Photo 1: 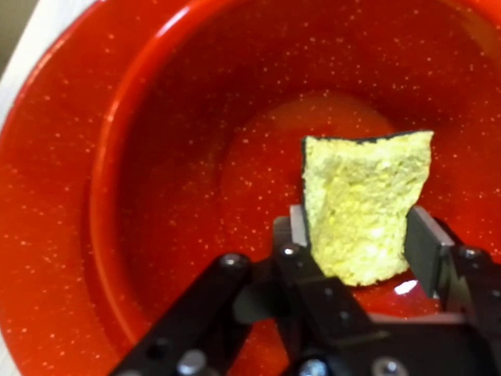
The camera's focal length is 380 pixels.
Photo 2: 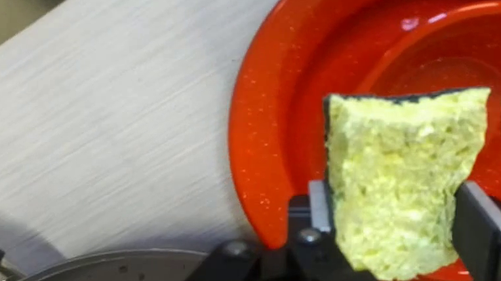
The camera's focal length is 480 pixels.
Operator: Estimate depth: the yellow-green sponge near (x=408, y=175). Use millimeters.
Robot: Looks like 152 mm.
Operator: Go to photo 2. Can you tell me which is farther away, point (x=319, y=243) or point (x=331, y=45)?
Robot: Farther: point (x=331, y=45)
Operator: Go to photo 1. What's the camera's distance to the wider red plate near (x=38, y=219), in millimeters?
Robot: 152 mm from the camera.
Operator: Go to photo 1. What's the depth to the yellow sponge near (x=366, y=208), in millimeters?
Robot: Roughly 155 mm.
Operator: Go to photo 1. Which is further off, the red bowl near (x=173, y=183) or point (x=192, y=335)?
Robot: The red bowl near (x=173, y=183) is farther.
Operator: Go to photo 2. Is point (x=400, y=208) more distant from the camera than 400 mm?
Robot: No.
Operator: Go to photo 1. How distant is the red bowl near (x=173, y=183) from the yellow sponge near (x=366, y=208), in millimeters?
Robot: Somewhere around 82 mm.
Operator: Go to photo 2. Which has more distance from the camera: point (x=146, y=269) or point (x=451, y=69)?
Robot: It would be point (x=146, y=269).
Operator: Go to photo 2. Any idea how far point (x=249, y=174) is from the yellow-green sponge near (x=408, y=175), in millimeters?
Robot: Somewhere around 160 mm.
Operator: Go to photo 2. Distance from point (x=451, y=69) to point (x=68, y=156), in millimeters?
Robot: Somewhere around 252 mm.
